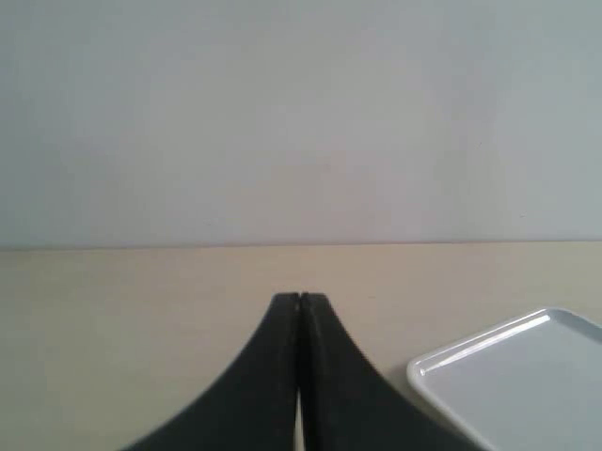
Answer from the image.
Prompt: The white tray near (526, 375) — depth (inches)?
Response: 18.2 in

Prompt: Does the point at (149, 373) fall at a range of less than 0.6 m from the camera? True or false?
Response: true

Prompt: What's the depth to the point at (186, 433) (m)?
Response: 0.061 m

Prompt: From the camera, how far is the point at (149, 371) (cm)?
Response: 44.4 cm

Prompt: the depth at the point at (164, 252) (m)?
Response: 0.688 m

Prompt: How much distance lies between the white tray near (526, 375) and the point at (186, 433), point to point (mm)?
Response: 487 mm

